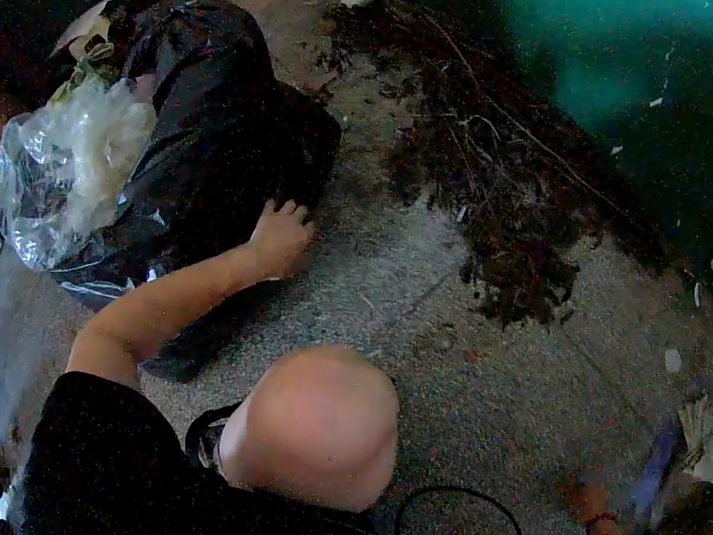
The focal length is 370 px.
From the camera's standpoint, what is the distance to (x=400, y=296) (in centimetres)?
61.7

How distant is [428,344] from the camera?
592 millimetres

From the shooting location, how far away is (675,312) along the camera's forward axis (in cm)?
49.4

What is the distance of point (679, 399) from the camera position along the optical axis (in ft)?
1.433

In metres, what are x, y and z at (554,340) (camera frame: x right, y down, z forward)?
(0.337, 0.125, 0.553)

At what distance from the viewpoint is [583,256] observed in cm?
56.7

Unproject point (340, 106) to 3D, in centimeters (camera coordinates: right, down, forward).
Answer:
(-4.7, -35.0, 74.3)

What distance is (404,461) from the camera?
551 mm

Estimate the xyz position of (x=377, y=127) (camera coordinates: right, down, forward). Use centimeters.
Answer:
(3.4, -28.5, 70.8)

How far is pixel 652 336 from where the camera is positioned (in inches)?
19.60

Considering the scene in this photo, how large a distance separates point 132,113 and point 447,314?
1.882ft

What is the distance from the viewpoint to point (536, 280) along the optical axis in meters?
0.581

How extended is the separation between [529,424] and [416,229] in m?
0.395

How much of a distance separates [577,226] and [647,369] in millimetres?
305

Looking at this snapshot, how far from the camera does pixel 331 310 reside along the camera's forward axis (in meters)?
0.634

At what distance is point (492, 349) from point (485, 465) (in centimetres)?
20.3
